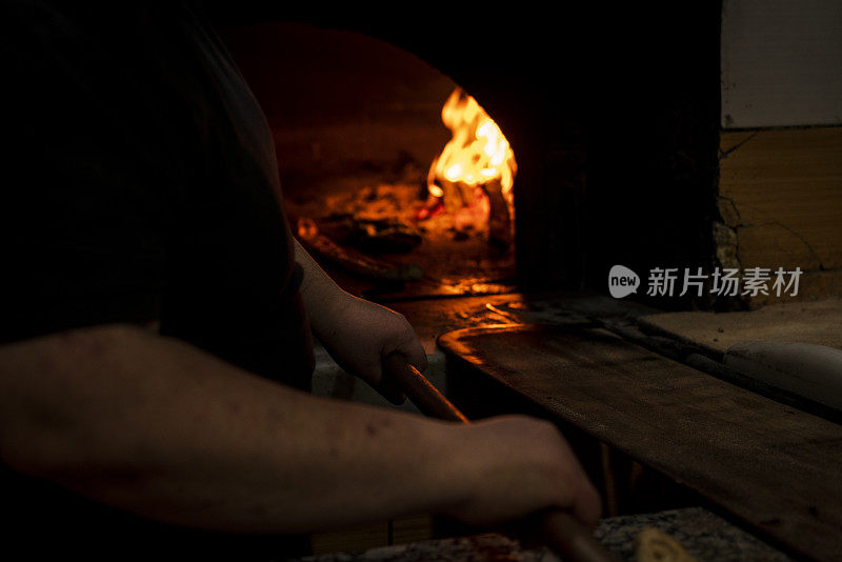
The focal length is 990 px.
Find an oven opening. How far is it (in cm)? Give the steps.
Location: (384, 163)
Edges: (260, 24), (500, 292)
Span in pixels = √((500 - 260)² + (292 - 24)²) = 360 px
Actual span ≈ 75.0 cm
Distance from the camera = focal length × actual span / span in pixels = 990 × 75.0 / 360 = 206.2 cm
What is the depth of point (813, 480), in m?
0.74
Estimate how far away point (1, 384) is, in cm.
58.7
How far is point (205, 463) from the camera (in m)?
0.60
